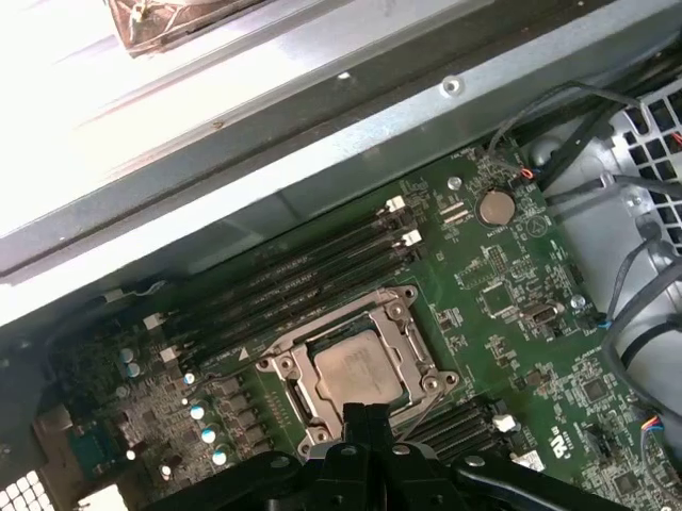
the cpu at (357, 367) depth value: 23.8 cm
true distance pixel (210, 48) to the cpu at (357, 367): 22.2 cm
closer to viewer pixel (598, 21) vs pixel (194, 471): Pixel (598, 21)
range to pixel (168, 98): 27.3 cm
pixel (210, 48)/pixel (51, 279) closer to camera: Pixel (51, 279)
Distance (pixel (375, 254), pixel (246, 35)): 16.7 cm
